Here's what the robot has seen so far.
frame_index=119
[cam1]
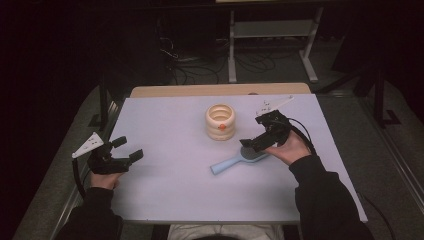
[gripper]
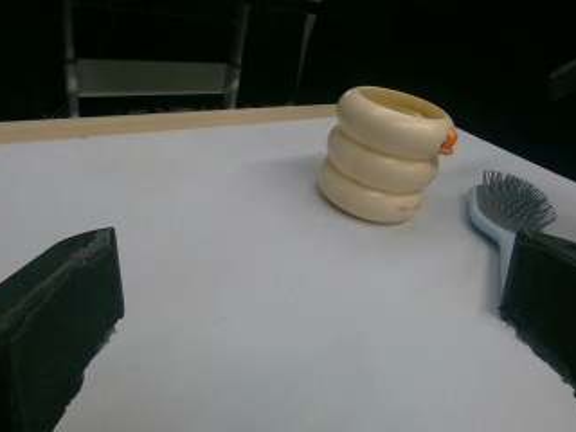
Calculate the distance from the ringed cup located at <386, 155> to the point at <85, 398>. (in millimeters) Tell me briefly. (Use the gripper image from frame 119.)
About 261 millimeters apart.
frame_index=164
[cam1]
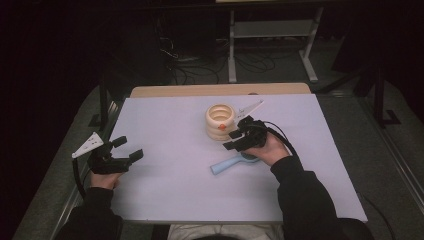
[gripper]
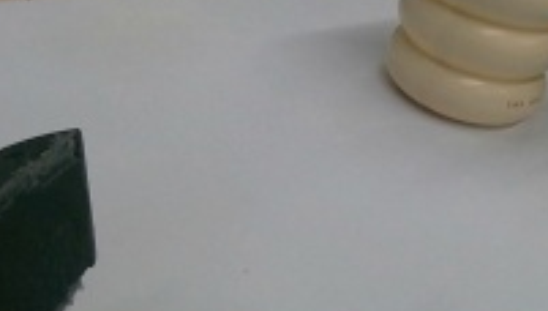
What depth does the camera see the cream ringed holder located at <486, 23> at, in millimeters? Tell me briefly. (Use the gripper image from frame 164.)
Roughly 304 millimeters from the viewpoint.
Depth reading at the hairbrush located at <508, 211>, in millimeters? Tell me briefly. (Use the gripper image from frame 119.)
The camera is 384 millimeters from the hairbrush located at <508, 211>.
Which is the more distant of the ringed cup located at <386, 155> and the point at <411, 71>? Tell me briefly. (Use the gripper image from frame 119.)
The point at <411, 71>.
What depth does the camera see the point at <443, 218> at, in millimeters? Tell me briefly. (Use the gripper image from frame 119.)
Depth: 397 millimeters.
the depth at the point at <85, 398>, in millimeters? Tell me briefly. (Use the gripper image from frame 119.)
174 millimeters, roughly.
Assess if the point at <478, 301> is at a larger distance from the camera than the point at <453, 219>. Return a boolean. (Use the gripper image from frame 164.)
false
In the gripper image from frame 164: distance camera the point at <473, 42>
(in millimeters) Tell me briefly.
Depth: 309 millimeters.
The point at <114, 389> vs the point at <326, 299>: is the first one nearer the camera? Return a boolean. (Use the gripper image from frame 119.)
true
